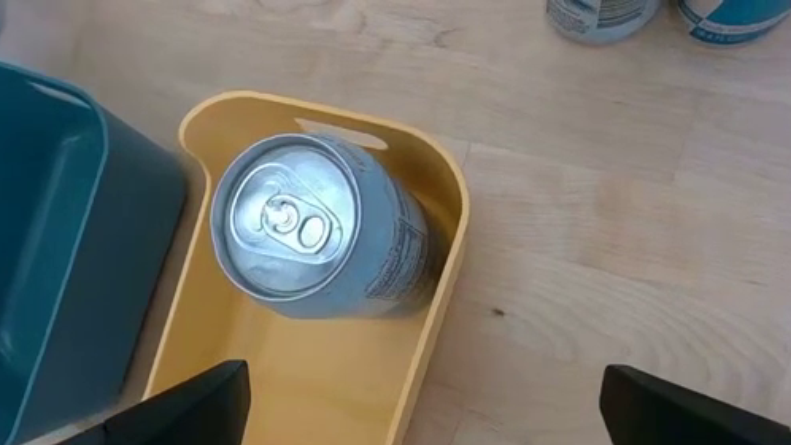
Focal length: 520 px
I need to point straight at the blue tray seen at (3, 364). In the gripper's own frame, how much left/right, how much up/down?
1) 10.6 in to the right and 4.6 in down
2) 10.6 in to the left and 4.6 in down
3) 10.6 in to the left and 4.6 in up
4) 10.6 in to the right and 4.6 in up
2) 10.6 in to the left and 4.6 in down
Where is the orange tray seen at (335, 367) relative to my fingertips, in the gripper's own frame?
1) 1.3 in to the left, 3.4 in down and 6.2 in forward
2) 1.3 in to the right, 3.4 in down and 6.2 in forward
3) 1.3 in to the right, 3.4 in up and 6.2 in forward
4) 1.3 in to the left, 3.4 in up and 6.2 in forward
1) 1.3 in to the left, 3.4 in down and 6.2 in forward
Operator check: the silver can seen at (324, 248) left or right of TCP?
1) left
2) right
1) left
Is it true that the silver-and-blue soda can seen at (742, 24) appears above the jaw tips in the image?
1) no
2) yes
2) yes
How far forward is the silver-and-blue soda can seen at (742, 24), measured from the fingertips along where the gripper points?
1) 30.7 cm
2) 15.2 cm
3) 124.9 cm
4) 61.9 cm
2) 15.2 cm
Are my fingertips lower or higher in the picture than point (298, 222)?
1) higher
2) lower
2) lower
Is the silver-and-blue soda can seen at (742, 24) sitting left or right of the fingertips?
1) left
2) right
2) right
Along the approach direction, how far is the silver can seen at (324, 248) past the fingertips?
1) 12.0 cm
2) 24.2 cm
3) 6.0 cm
3) 6.0 cm
